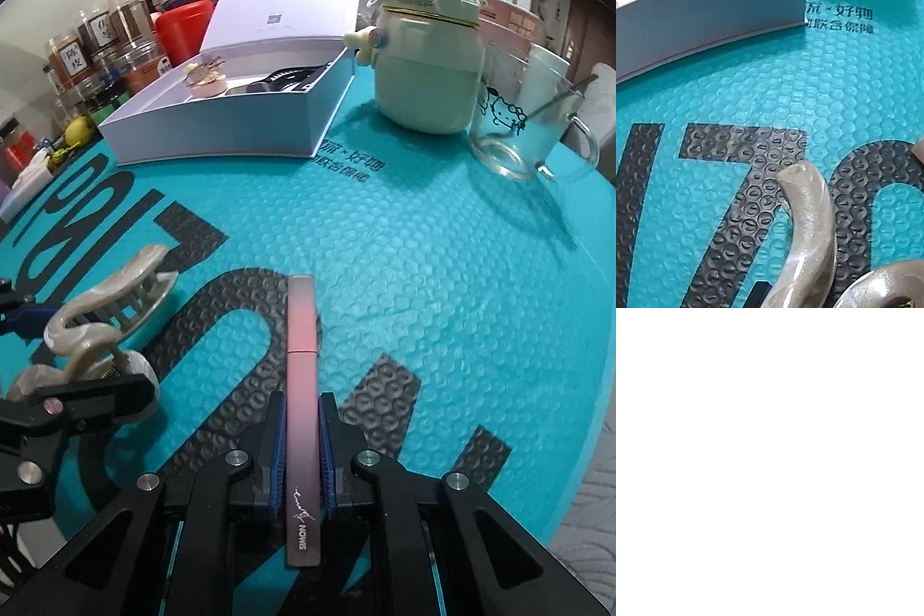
Estimate the distance between the camera and the white box at (x=662, y=27). (in cm) Answer in a sentence.
I'd estimate 18.8 centimeters.

Quick one: depth of the point at (x=814, y=18) in cm? Answer in a sentence.
That's 22.5 centimeters.

What's the camera's distance to the point at (x=819, y=152) in cm? Answer in a sentence.
The camera is 17.1 centimeters from the point at (x=819, y=152).

I want to know how far the point at (x=622, y=138) is from the camera. (in cm) Tell me briefly.
Estimated at 18.8 centimeters.

Checking: how far is the point at (x=735, y=59) from the white box at (x=662, y=27) in cm? Tell me briefly.
Somewhere around 5.5 centimeters.

the depth at the point at (x=704, y=107) in cm? Tell me briefly.
About 19.2 centimeters.

How far does the point at (x=725, y=181) sit from the point at (x=622, y=138) in cm? Tell me briefly.
About 7.8 centimeters, straight-line.

